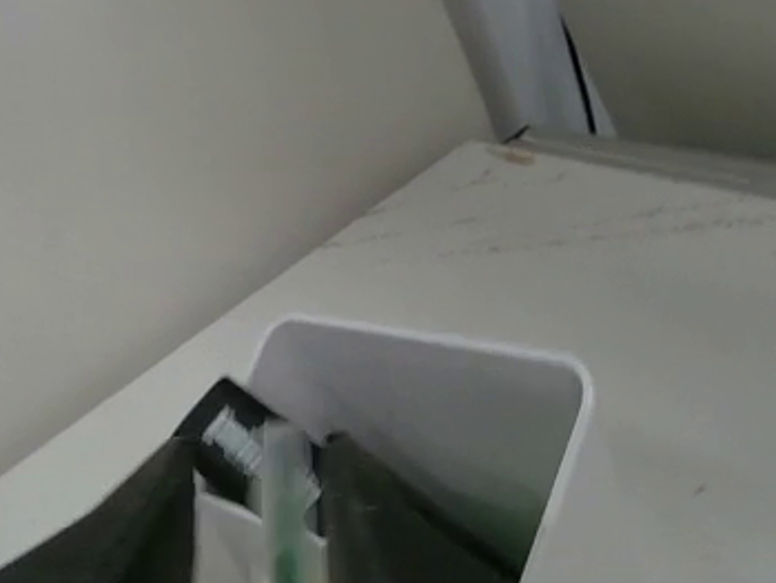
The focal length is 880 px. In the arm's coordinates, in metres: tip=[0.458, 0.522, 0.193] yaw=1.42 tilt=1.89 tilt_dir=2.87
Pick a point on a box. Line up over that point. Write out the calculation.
Box: pixel (433, 355)
Going straight down, the gripper lands: below the picture
Offset right in the picture ≈ 0.029 m
Offset up in the picture ≈ 0.055 m
Picture right, in the arm's axes = (cos(yaw), sin(yaw)) = (cos(1.42), sin(1.42)) = (0.150, 0.989)
Picture up, in the arm's axes = (-sin(yaw), cos(yaw)) = (-0.989, 0.150)
Move = offset right * picture right + offset up * picture up = 0.029 * (0.150, 0.989) + 0.055 * (-0.989, 0.150) = (-0.050, 0.037) m
Goal = tip + move = (0.458, 0.522) + (-0.050, 0.037) = (0.408, 0.559) m
Distance to move = sqrt((-0.050)^2 + 0.037^2) = 0.062 m
Lined up to begin with (within 0.02 m)? 0.062 >= 0.02, so no
